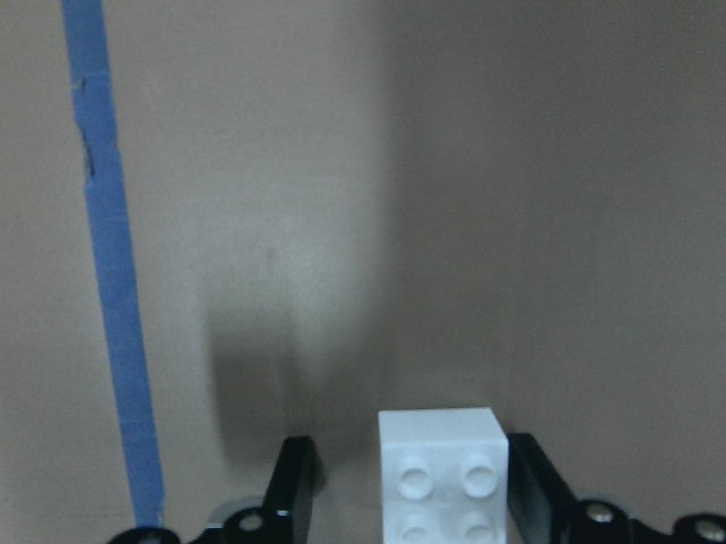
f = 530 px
Depth of the white block at (441, 470) from the viewer? 5.3 in, roughly.
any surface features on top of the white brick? Raised round studs
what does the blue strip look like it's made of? Masking or painter's tape
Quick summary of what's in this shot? A white toy brick sits at a black gripper's fingers above a plain grey-brown surface, with a strip of blue tape on the left.
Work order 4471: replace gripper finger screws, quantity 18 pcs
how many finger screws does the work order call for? The work order calls for 18 pcs.
